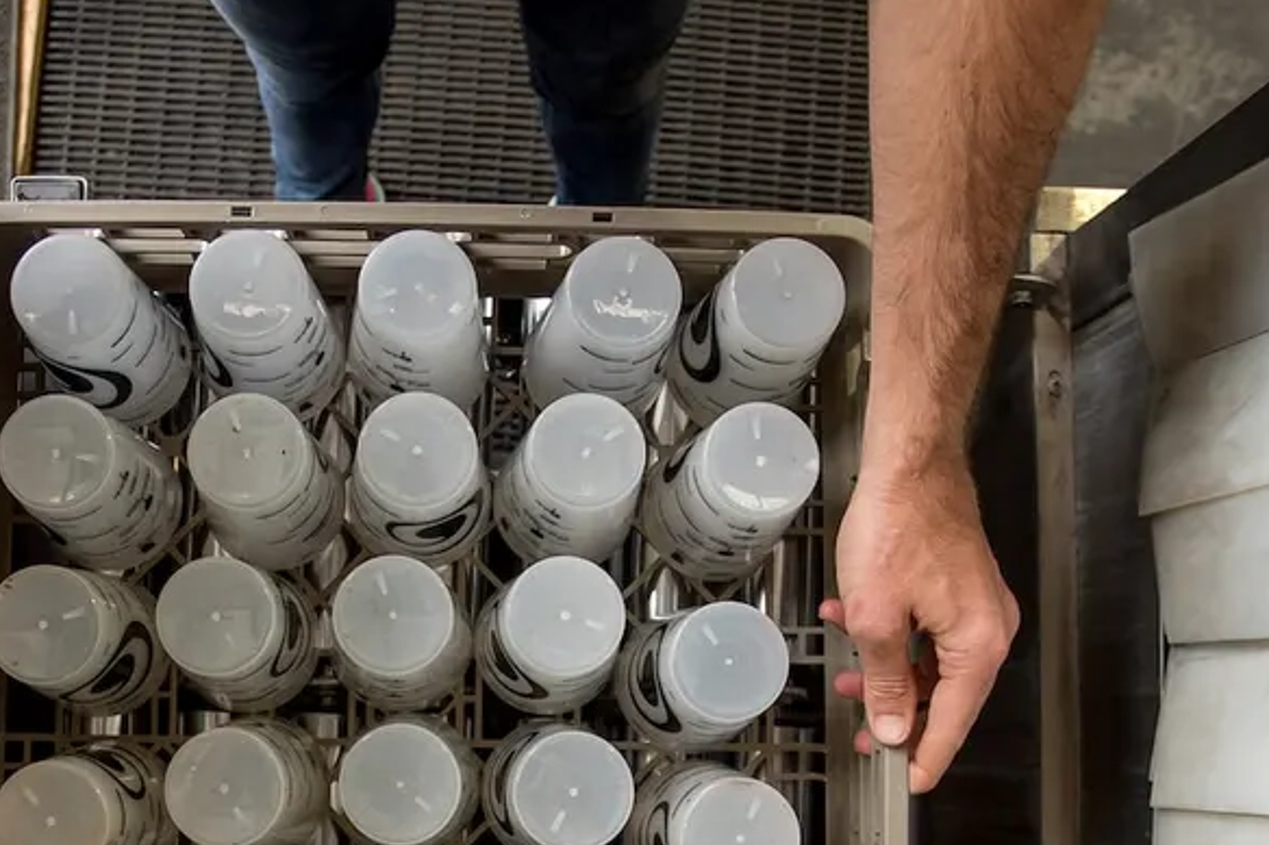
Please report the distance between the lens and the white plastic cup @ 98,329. The distance between the camera and the white plastic cup @ 98,329 comes out to 742 millimeters.
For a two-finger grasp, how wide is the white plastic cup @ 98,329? The breadth of the white plastic cup @ 98,329 is about 66 millimeters.
